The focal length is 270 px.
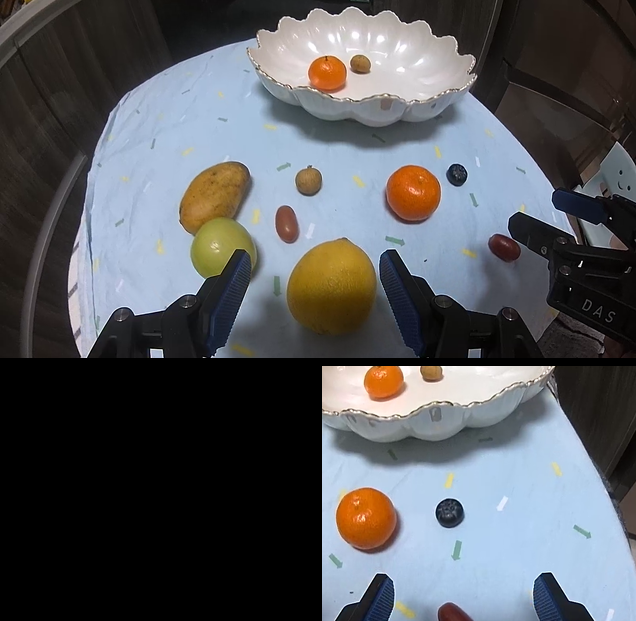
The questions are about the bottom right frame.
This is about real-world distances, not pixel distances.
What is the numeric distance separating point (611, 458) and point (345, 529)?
69.4 cm

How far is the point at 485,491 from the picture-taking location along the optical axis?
221mm

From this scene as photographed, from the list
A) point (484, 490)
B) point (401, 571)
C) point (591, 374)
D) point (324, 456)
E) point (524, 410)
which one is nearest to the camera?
point (401, 571)

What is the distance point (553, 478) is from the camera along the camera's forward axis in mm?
229

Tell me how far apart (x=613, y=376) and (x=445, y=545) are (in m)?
0.526

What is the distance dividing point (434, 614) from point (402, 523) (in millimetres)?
76

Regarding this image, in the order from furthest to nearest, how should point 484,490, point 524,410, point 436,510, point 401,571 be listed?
1. point 524,410
2. point 484,490
3. point 436,510
4. point 401,571

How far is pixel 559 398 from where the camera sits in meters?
0.594

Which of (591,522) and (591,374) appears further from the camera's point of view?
(591,374)

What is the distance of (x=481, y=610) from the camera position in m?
0.165

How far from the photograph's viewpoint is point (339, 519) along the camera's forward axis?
173mm

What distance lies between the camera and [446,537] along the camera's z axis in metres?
0.197

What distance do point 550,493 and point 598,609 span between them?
10.1 centimetres

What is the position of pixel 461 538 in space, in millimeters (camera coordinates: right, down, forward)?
(-13, 33, 196)

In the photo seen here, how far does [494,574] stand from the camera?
180mm

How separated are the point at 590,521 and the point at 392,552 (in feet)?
0.508

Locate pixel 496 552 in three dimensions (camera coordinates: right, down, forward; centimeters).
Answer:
(1.3, 4.2, 19.0)

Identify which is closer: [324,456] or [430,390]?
[324,456]

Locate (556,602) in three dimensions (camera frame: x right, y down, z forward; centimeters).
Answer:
(2.9, 4.0, 9.2)

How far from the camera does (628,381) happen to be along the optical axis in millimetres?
486

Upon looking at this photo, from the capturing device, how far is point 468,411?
198 millimetres

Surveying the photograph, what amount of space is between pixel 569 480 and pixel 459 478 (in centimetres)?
9.6
